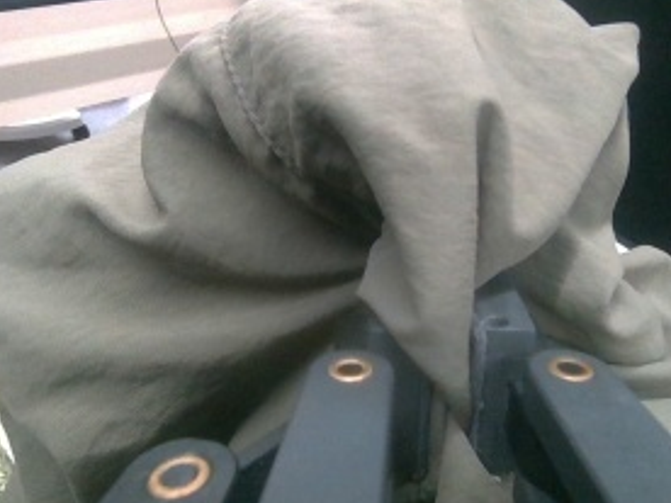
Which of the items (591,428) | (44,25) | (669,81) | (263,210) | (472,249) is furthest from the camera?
(44,25)

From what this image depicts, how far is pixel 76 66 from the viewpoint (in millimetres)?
1243

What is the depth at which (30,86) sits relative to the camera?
122.0cm

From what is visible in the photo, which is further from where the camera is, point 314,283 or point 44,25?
point 44,25

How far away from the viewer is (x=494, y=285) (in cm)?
9.1

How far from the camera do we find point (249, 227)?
10.3 centimetres

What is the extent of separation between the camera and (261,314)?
0.344ft

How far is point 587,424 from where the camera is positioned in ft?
0.197

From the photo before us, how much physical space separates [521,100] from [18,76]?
53.86 inches

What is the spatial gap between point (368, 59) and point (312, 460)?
6.2 cm

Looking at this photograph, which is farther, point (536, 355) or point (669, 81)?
point (669, 81)

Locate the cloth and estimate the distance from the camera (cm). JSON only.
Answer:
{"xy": [258, 229], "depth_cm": 10.3}

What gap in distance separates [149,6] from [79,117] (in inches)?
24.56

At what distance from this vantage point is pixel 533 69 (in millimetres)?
95

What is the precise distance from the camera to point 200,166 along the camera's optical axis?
0.346ft

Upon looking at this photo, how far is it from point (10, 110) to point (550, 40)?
139.4cm

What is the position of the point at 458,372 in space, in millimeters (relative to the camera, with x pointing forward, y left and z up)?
(80, -19, -19)

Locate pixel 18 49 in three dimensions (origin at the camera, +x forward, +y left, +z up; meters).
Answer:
(1.171, 0.674, 0.430)
